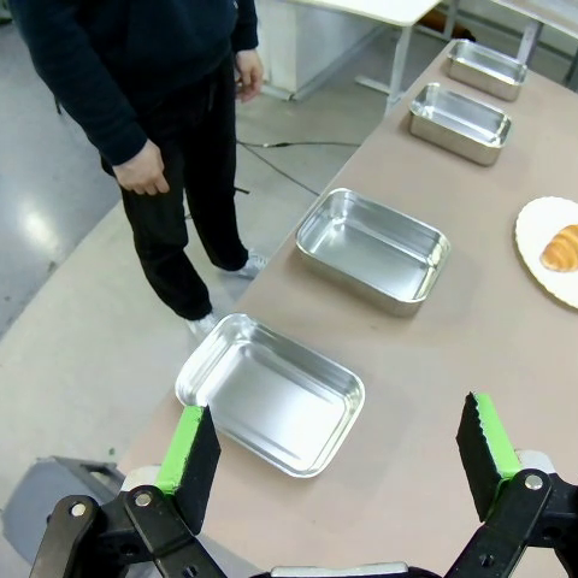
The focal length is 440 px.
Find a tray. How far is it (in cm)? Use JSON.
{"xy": [283, 400], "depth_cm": 50.0}
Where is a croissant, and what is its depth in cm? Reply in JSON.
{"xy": [572, 247], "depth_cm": 58.1}
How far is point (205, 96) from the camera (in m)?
0.818
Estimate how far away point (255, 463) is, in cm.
46.3
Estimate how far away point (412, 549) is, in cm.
41.6
